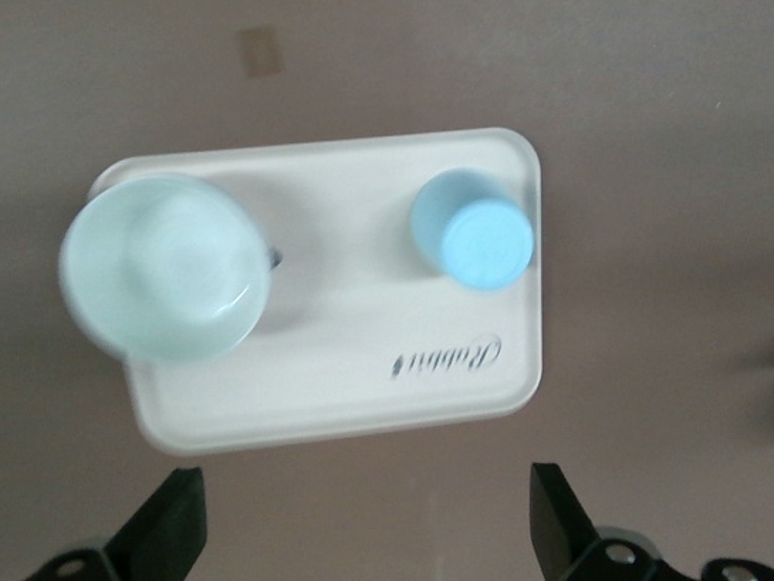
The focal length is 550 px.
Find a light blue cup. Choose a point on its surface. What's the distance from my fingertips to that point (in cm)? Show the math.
Where the fingertips would meet: pixel (370, 475), depth: about 16.4 cm
Light blue cup: pixel (472, 232), depth: about 31.4 cm
Forward = object depth - fingertip depth = 31.4 - 16.4 = 15.0 cm
Right of the fingertips: about 4.9 cm
Down from the fingertips: about -8.2 cm
Straight-line distance = sqrt(forward^2 + right^2 + down^2) = sqrt(15.0^2 + 4.9^2 + (-8.2)^2) = 17.8 cm
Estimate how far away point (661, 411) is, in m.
0.467
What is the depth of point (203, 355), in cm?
35.6
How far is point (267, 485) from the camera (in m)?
0.444
